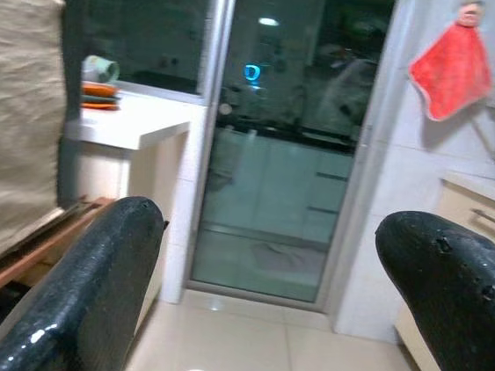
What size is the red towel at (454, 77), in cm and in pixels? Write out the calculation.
True size: about 20.4 cm
Endpoints: (437, 38), (467, 106)
Size in the image = sqrt((467 - 437)^2 + (106 - 38)^2) = 74 px
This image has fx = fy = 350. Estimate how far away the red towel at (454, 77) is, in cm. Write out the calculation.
Depth = focal length * true size / size in the image = 350 * 20.4 / 74 = 96.5 cm
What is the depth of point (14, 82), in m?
0.457
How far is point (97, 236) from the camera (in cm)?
7.3
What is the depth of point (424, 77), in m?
1.001
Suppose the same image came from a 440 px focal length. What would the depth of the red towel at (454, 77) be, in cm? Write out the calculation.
Depth = focal length * true size / size in the image = 440 * 20.4 / 74 = 121.3 cm
